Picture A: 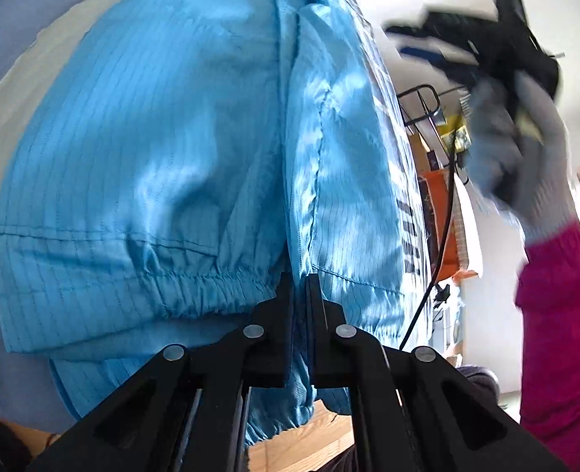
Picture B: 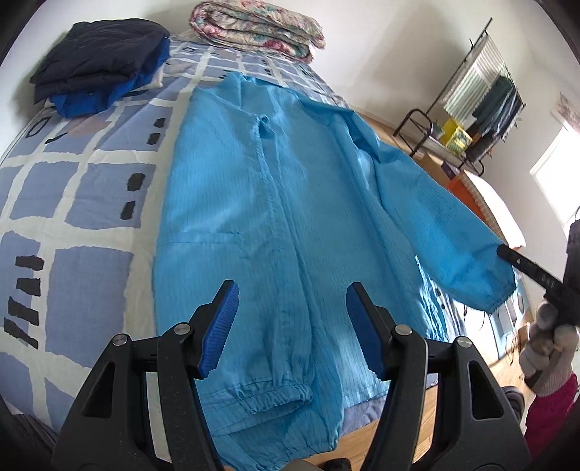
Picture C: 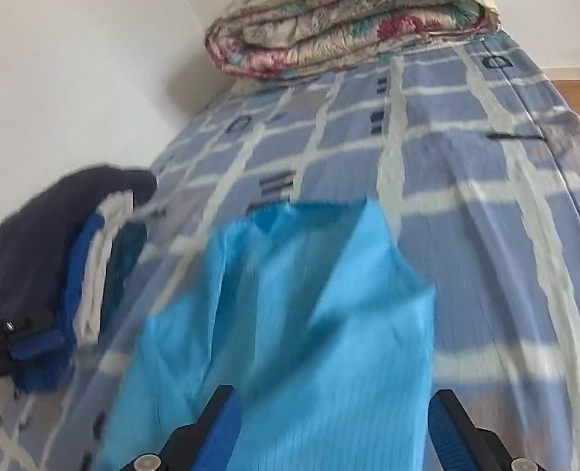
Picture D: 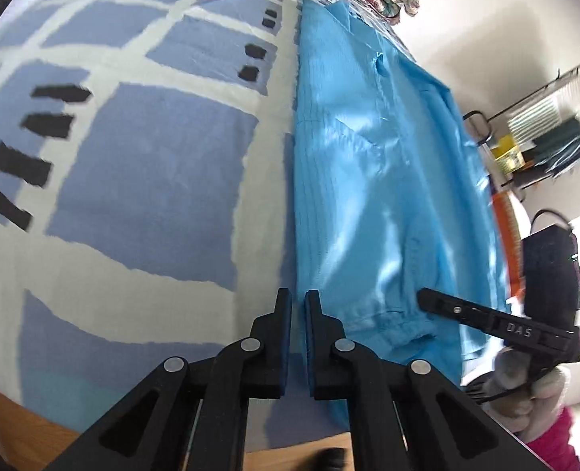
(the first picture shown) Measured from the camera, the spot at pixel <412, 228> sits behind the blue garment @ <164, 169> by 24 cm.
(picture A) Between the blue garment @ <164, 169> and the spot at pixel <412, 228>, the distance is 34 cm.
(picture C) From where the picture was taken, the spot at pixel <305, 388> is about 23 cm away.
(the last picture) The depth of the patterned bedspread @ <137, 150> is 13 cm.
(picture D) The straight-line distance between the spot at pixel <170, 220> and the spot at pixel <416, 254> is 20 cm.
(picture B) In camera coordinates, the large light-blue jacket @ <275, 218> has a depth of 29 cm.
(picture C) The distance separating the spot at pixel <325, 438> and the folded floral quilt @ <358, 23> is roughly 89 cm.
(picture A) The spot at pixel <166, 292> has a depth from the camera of 10 cm.
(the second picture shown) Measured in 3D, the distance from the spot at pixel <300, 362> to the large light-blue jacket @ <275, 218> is 18 cm.
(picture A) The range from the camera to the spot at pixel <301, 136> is 16 cm.
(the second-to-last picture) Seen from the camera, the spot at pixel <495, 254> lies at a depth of 29 cm.
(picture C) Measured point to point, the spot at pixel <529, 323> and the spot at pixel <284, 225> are 28 cm apart.
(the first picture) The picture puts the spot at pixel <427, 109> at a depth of 171 cm.
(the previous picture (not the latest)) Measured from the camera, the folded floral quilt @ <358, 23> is 79 cm away.
